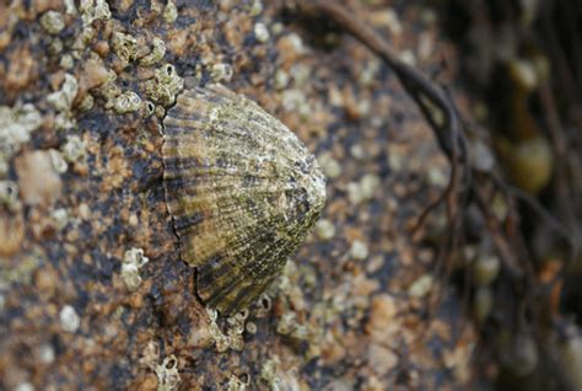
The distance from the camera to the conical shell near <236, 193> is 8 inches.
